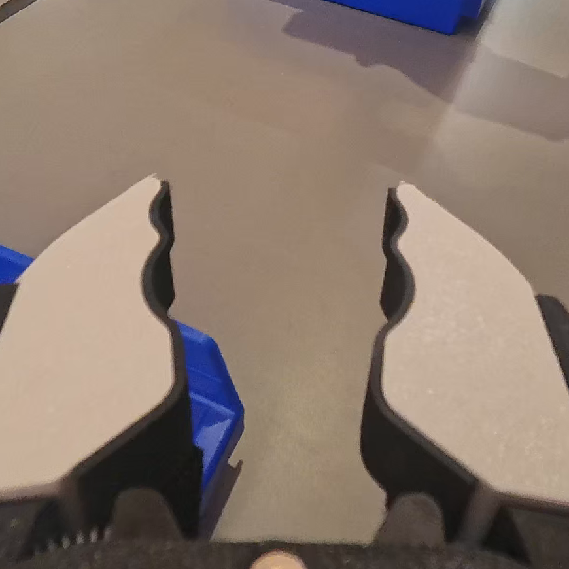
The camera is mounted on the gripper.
Work out how far the spot at (x=197, y=207) is from the camera's viewpoint.
385 millimetres
The spot at (x=345, y=33) nearer to the lens than the spot at (x=193, y=139)?
No
how far away is the spot at (x=23, y=295) from the camera in this shot
88 millimetres
Compute the depth of the spot at (x=258, y=135) in camera coordinates.
427 millimetres
Need depth of the spot at (x=346, y=125) from the camera.
436 millimetres
